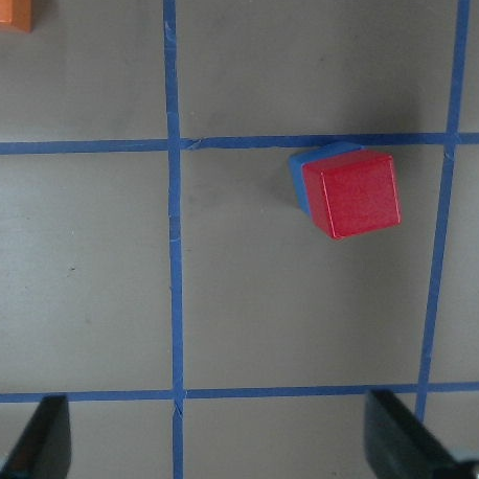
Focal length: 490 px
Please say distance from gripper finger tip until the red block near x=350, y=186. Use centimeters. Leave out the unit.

21.6

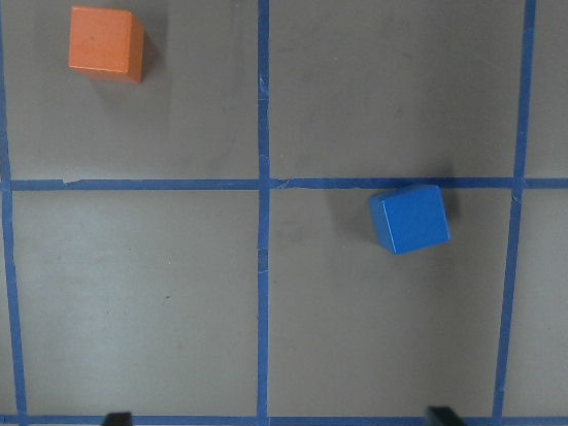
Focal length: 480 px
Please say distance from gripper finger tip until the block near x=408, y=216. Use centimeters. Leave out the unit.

28.9

